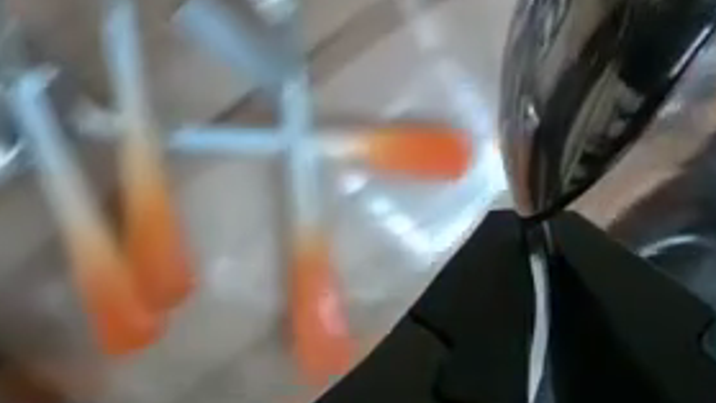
1. From this vantage point, how far off is the orange-handled spoons at [119, 124] (cm)?
22.9 cm
2. How far into the scene is pixel [683, 352], counting from the camera (cm)?
6.7 cm
3. is pixel [358, 52] nearer to camera compared to pixel [1, 29]
(yes/no)
no
4. Please report the distance between the lens and pixel [232, 119]. Give it in cm.
24.1 cm
5. Estimate how far from the lens pixel [32, 301] is. Give it in cm.
24.6 cm
6. What's the distance from my viewpoint to pixel [653, 37] (cm)?
8.8 cm
